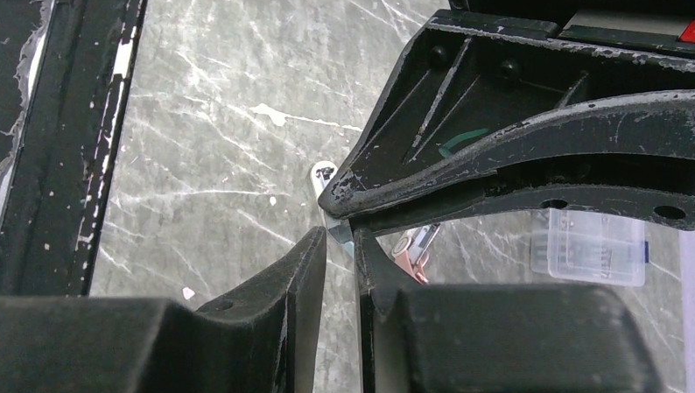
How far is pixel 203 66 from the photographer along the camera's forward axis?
1.147 ft

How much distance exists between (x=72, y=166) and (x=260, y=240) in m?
0.162

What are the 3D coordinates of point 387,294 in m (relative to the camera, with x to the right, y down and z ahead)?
(0.009, 0.021, 0.081)

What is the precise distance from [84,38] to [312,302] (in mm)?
341

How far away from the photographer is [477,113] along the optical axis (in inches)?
4.96

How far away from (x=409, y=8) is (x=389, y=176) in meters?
0.365

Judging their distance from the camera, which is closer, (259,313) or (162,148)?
(259,313)

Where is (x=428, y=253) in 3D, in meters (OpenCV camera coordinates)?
(0.086, 0.060, 0.401)

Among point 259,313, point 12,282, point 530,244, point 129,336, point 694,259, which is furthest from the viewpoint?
point 694,259

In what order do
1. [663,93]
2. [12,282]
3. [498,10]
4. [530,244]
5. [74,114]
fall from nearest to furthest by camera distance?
[663,93]
[498,10]
[12,282]
[74,114]
[530,244]

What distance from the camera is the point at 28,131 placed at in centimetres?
30.0

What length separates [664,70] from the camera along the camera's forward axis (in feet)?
0.297

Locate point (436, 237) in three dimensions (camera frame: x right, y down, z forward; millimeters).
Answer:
(95, 44, 406)

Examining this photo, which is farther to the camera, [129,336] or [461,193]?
[461,193]

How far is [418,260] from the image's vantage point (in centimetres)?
37.5

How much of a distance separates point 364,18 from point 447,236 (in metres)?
0.253

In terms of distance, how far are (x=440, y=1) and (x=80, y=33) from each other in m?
0.371

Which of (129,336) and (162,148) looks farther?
(162,148)

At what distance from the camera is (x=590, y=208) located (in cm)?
13.1

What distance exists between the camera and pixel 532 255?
0.438m

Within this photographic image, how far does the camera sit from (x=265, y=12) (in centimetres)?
37.4

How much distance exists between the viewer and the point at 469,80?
0.131 metres

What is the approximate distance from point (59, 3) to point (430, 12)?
362 mm
